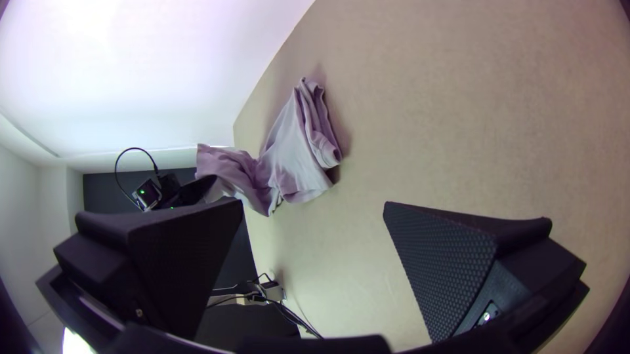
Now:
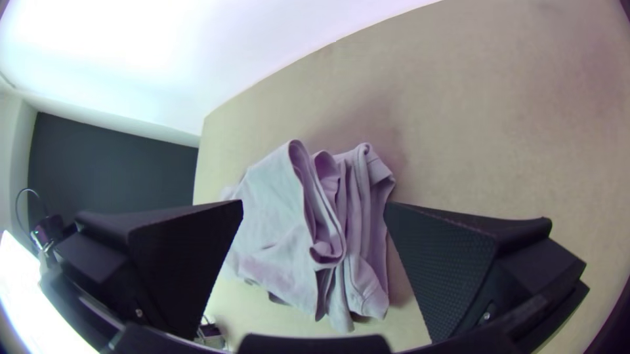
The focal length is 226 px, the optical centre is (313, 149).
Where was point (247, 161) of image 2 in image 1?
[265, 130]
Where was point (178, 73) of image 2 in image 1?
[203, 93]
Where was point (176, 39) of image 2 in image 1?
[197, 70]
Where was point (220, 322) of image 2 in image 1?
[278, 276]
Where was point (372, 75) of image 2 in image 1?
[305, 46]
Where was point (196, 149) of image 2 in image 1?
hidden
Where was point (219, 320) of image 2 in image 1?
[278, 275]
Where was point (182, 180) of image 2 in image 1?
hidden
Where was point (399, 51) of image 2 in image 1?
[312, 27]
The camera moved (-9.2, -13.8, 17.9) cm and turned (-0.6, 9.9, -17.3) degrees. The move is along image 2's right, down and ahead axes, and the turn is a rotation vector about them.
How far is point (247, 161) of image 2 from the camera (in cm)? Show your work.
Same point in image 1: (265, 130)
Lens distortion: small
With the camera's turn undone = (265, 130) rotated by (0.6, -9.9, 17.3) degrees = (232, 106)
Disparity in y = 106 − 161 = -55 px
Pixels from centre = 106 − 149 = -43 px
Depth = (focal length × move down − pixels from centre × move ahead) / disparity = (226 × (-13.8) − (-43) × 17.9) / (-55) = (-3118.8 − (-769.7)) / (-55) = -2349.1 / (-55) = 42.7 cm
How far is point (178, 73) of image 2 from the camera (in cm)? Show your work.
Same point in image 1: (203, 93)
Lens distortion: too large to triangulate
Depth by eye ≈ 44.5 cm
